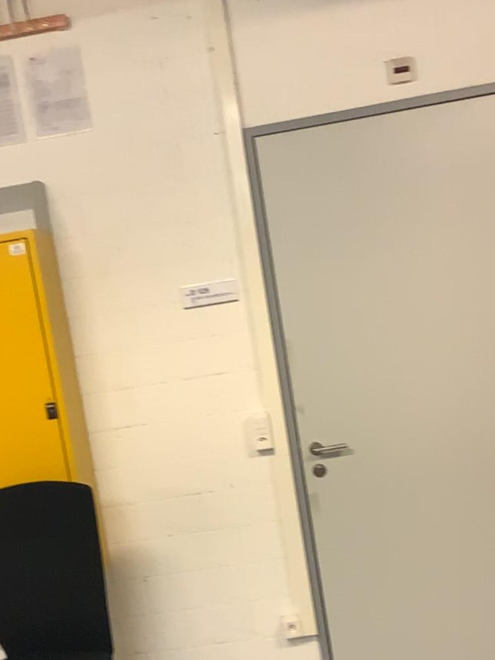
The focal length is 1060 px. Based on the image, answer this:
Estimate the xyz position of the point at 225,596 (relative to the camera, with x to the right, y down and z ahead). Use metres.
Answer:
(-0.08, 1.04, 4.07)

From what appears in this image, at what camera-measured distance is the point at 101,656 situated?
3461mm

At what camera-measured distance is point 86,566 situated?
3580mm

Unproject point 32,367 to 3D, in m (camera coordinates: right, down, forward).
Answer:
(-0.77, 0.13, 3.74)

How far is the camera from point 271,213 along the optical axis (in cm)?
399

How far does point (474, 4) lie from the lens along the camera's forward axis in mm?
3960

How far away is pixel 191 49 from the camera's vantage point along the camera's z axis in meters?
4.00

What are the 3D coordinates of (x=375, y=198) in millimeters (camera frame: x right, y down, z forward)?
(472, -485, 3975)

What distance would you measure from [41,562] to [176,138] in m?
1.63

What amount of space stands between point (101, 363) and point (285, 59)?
1.33m

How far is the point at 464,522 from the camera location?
4002mm

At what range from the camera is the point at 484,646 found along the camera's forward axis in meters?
4.02

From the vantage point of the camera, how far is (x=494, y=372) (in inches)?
157

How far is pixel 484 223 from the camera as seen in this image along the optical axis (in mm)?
3963
